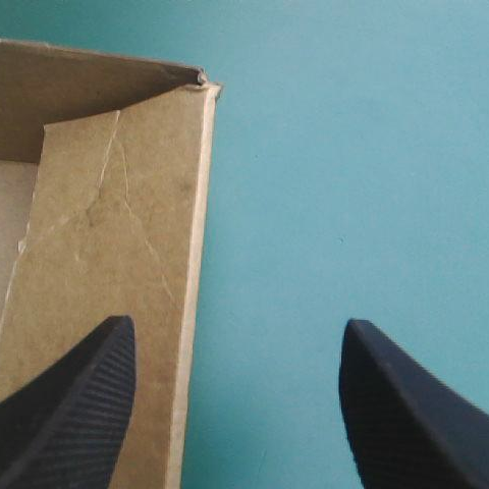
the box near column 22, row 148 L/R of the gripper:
left
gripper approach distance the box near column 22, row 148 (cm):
16.5
